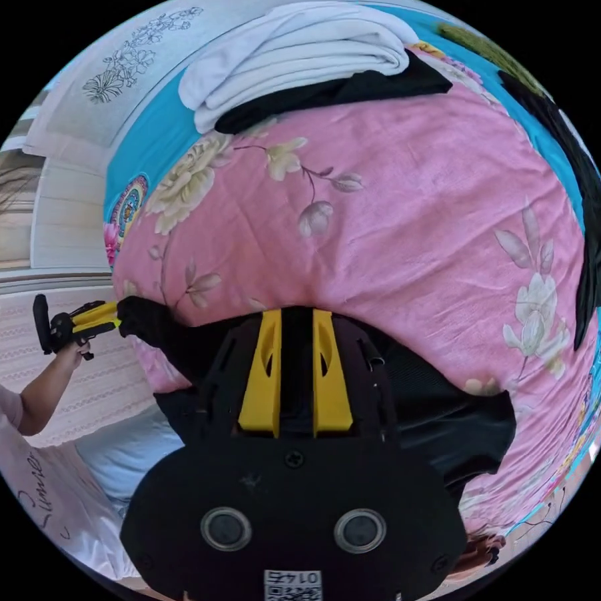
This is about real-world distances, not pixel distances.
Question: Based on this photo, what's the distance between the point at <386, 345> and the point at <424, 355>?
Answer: Best guess: 35 millimeters.

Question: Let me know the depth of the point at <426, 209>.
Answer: The point at <426, 209> sits about 116 millimeters away.

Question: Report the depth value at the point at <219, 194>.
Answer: The point at <219, 194> sits about 178 millimeters away.

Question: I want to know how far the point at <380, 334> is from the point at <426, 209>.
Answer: Estimated: 104 millimeters.

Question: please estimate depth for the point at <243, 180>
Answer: Somewhere near 168 millimeters.

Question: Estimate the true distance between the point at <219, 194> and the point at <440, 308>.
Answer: I'd say 236 millimeters.

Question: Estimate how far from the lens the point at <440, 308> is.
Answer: 119 millimeters.

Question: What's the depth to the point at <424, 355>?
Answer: Somewhere near 126 millimeters.

